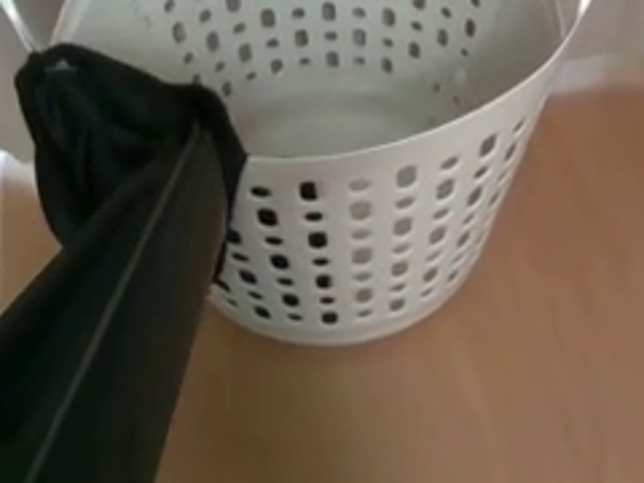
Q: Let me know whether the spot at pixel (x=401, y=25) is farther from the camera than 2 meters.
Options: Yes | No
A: No
